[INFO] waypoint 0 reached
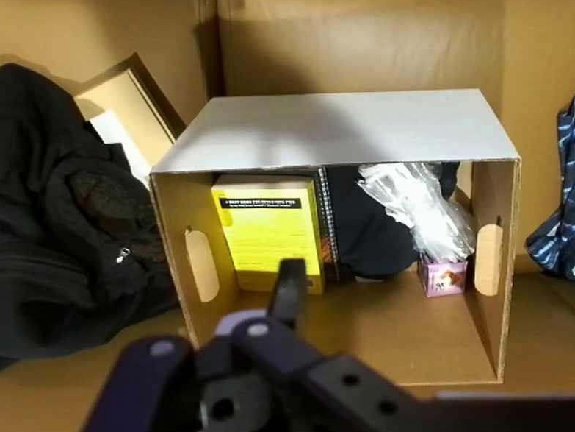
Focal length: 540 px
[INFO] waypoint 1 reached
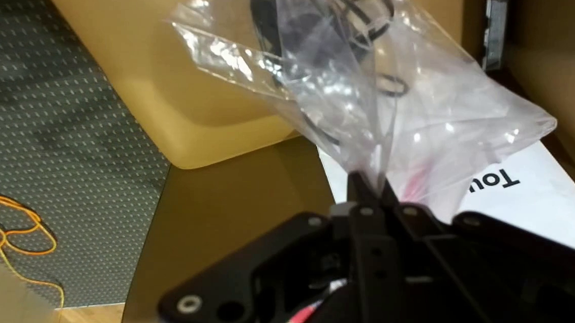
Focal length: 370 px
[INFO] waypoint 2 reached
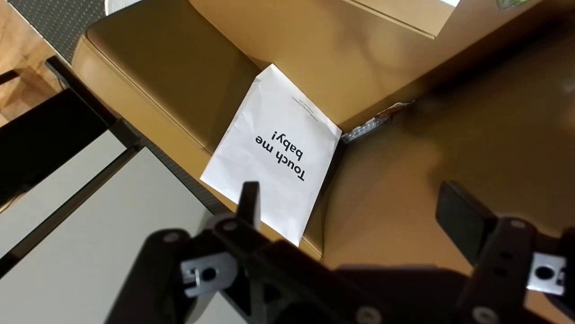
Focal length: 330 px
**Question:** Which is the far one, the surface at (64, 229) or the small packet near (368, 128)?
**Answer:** Probably the surface at (64, 229).

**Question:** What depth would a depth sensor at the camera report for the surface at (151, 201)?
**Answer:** Looks like 176 centimeters.

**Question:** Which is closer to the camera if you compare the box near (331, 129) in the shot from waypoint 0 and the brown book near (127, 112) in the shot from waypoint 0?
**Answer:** the box

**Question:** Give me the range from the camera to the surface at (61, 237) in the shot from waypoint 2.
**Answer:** Roughly 141 centimeters from the viewpoint.

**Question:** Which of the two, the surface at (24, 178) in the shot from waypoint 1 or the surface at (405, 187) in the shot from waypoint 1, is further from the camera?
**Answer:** The surface at (24, 178) in the shot from waypoint 1 sits farther back.

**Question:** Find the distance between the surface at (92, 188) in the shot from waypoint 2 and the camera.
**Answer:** Looks like 155 centimeters.

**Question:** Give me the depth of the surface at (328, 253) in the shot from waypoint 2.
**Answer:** Roughly 65 centimeters from the viewpoint.

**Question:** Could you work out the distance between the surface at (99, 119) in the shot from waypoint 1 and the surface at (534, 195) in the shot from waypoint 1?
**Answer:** Looks like 103 centimeters.

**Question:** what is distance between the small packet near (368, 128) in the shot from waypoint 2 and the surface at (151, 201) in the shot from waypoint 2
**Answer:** ~140 centimeters

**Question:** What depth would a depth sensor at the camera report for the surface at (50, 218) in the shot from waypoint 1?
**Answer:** I'd say 130 centimeters.

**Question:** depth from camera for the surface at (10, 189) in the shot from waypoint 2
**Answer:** That's 134 centimeters.

